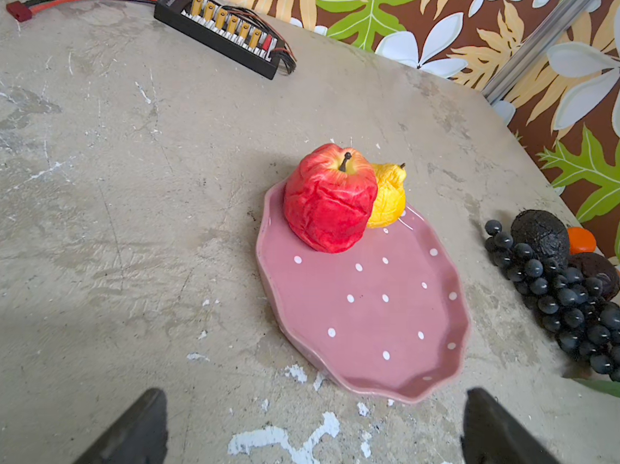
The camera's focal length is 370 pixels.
Find which of the pink polka-dot fruit bowl at [370, 306] and the black connector board at [218, 25] is closer to the robot's fingertips. -> Pretty sure it's the pink polka-dot fruit bowl.
